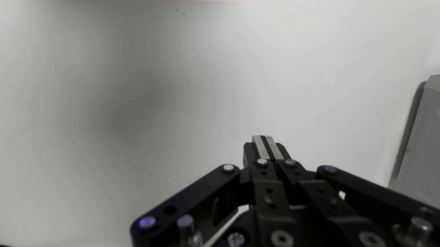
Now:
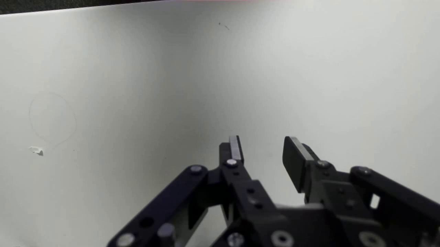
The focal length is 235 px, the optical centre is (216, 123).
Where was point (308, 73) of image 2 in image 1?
[262, 61]
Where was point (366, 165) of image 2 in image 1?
[313, 140]
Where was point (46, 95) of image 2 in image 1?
out of view
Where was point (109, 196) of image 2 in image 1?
[75, 186]
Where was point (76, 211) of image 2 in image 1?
[40, 203]
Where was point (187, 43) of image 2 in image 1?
[146, 32]
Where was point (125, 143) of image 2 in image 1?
[88, 133]
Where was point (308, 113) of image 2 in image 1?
[263, 96]
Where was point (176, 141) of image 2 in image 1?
[140, 129]
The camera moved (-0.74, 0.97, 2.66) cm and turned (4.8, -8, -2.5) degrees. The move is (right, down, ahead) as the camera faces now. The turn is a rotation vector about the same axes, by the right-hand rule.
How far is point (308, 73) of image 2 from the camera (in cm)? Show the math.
Same point in image 1: (262, 61)
Lens distortion: small
With the camera's turn undone = (262, 61) rotated by (-4.8, 8, 2.5) degrees = (298, 83)
Disparity in x = 298 - 308 = -10 px
Pixels from centre = 298 - 216 = 82 px
Depth = (focal length * move right - pixels from centre * move ahead) / disparity = (235 * (-0.74) - 82 * 2.66) / (-10) = (-173.9 - 218.12) / (-10) = -392.02 / (-10) = 39.2 cm
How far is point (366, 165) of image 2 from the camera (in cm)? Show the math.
Same point in image 1: (313, 140)
Lens distortion: small
With the camera's turn undone = (313, 140) rotated by (-4.8, 8, 2.5) degrees = (354, 167)
Disparity in x = 354 - 366 = -12 px
Pixels from centre = 354 - 216 = 138 px
Depth = (focal length * move right - pixels from centre * move ahead) / disparity = (235 * (-0.74) - 138 * 2.66) / (-12) = (-173.9 - 367.08) / (-12) = -540.98 / (-12) = 45.1 cm
